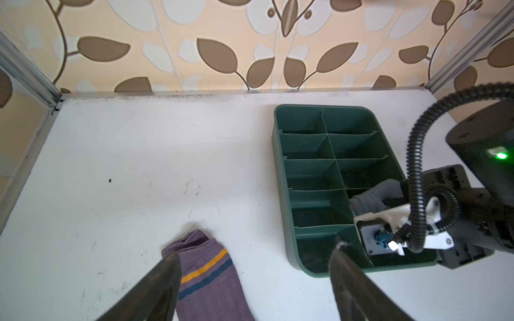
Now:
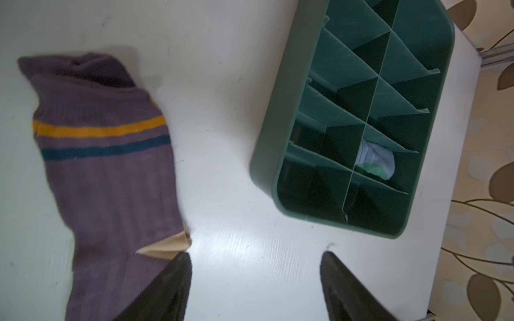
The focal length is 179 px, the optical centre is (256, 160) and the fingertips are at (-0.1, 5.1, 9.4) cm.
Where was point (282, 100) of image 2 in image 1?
[285, 205]
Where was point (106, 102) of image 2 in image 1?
[197, 254]
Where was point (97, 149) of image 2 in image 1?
[197, 285]
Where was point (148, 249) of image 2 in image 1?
out of view
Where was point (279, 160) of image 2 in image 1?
[293, 241]
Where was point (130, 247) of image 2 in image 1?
out of view
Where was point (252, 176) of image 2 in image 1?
[289, 260]
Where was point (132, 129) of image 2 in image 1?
[211, 263]
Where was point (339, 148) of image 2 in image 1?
[342, 212]
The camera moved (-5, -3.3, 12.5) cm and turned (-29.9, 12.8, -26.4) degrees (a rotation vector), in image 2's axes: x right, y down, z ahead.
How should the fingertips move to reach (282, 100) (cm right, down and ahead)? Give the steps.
Match in image 1: (285, 205)
Lens distortion: small
Without the rotation = (285, 205) rotated by (29.9, -12.8, 26.4) degrees = (244, 111)
Parallax in x = 244 − 282 = -38 px
Pixels from centre = 244 − 256 = -12 px
Depth = (focal length × move right − pixels from centre × move ahead) / parallax = (179 × (-5) − (-12) × 12.5) / (-38) = (-895 − (-150)) / (-38) = -745 / (-38) = 19.6 cm
Right of the camera ≈ 2.7 cm
Down from the camera ≈ -6.1 cm
From the fingertips = (right, down, depth) − fingertips = (2.7, -6.1, 19.6) − (-0.1, 5.1, 9.4) = (2.8, -11.2, 10.2) cm
Between the fingers? no
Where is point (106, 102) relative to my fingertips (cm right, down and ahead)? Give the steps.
Match in image 1: (197, 254)
Lens distortion: small
Without the rotation = (197, 254) rotated by (29.9, -12.8, 26.4) degrees = (140, 115)
Parallax in x = 140 − 106 = 34 px
Pixels from centre = 140 − 256 = -116 px
Depth = (focal length × move right − pixels from centre × move ahead) / parallax = (179 × (-5) − (-116) × 12.5) / 34 = (-895 − (-1450)) / 34 = 555 / 34 = 16.3 cm
Right of the camera ≈ -13.7 cm
Down from the camera ≈ -4.9 cm
From the fingertips = (right, down, depth) − fingertips = (-13.7, -4.9, 16.3) − (-0.1, 5.1, 9.4) = (-13.6, -10.0, 6.9) cm
Between the fingers? no
